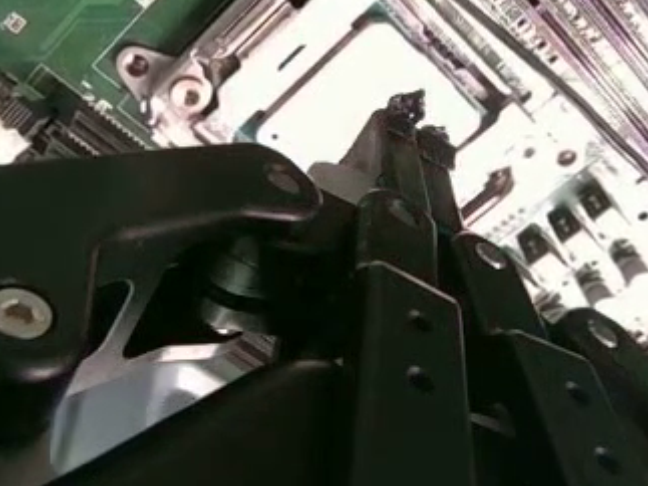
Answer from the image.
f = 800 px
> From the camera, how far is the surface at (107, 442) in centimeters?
Approximately 19.2 cm.
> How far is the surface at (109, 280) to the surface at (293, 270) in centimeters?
Approximately 2.8 cm.
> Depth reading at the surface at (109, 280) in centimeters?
Approximately 9.1 cm.
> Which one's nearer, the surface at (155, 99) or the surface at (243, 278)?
The surface at (243, 278).
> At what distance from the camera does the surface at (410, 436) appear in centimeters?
Approximately 7.7 cm.
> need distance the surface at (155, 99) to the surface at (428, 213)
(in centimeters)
Approximately 8.6 cm.
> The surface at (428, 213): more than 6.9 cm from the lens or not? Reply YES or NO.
YES.
